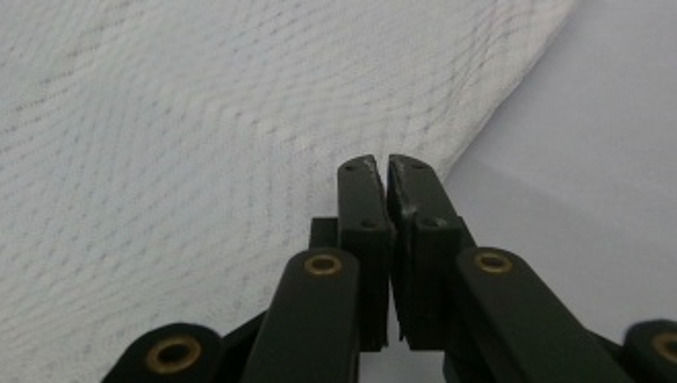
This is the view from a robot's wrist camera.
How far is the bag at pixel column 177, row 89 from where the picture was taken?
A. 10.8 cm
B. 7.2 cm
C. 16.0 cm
C
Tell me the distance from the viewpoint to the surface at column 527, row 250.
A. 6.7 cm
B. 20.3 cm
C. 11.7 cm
C
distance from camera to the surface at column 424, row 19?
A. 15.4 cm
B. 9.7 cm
A
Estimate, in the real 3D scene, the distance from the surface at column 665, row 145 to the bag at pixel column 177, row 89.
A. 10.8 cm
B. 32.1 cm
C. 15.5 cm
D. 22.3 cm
C
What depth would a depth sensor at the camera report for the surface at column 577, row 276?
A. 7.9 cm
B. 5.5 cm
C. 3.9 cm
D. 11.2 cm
D
